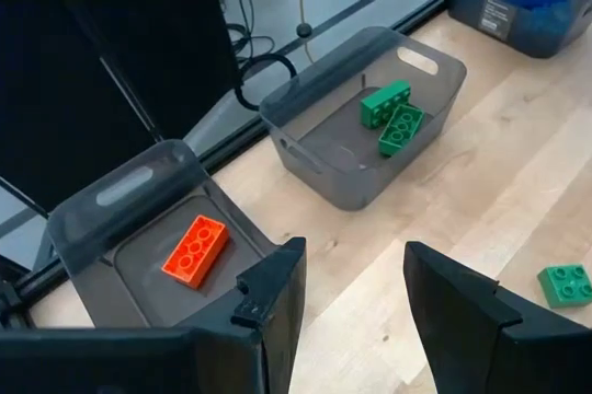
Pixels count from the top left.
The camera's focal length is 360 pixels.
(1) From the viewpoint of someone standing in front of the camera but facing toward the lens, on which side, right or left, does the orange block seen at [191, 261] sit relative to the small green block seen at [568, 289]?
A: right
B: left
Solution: A
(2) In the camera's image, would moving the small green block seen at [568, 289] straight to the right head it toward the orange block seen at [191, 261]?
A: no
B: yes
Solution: A
